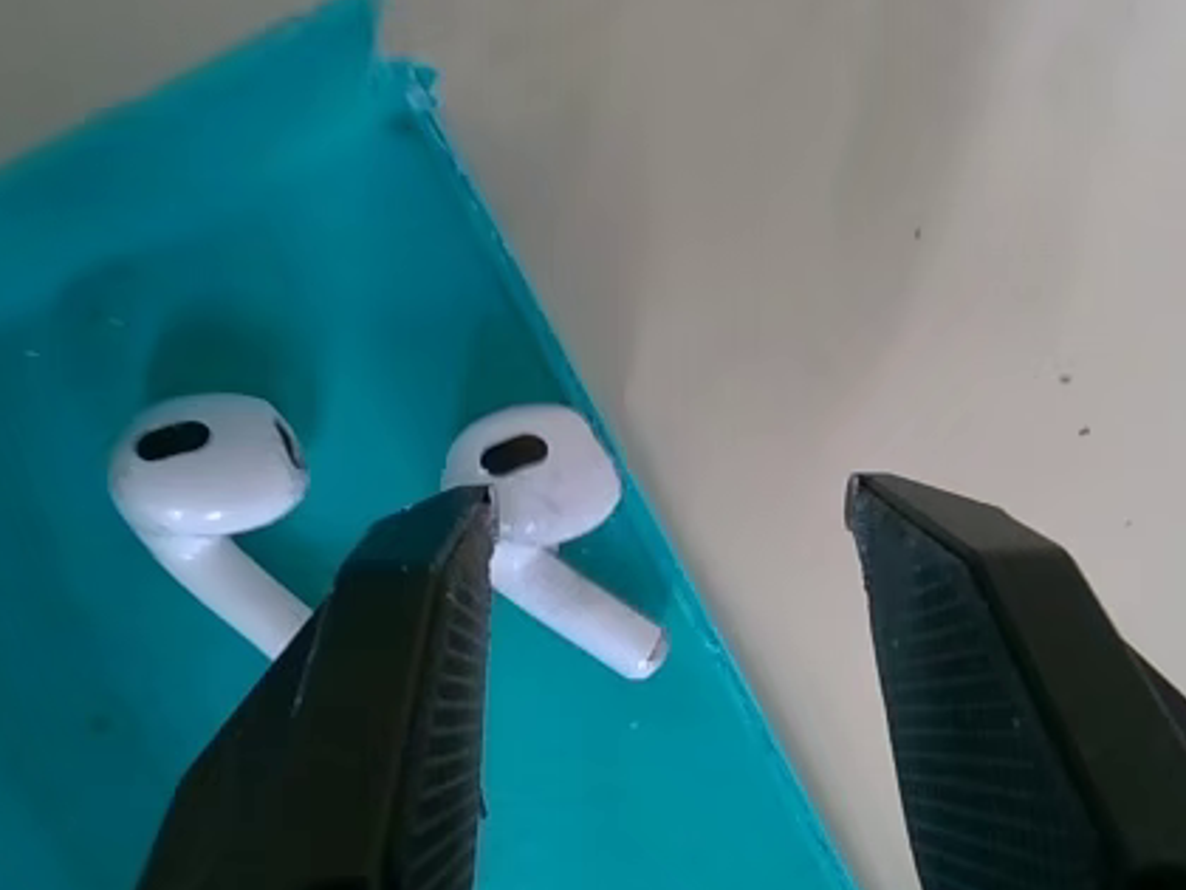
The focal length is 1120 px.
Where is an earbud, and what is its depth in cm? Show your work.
Pixel: (210, 467)
Edges: (171, 572), (297, 446)
Size in pixels = √((297 − 171)² + (572 − 446)²) = 178 px
Real size ≈ 2.1 cm
Distance from the camera = focal length × real size / size in pixels = 1120 × 2.1 / 178 = 13.2 cm
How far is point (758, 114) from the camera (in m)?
0.158
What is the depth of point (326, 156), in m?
0.142
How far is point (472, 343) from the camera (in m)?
0.145
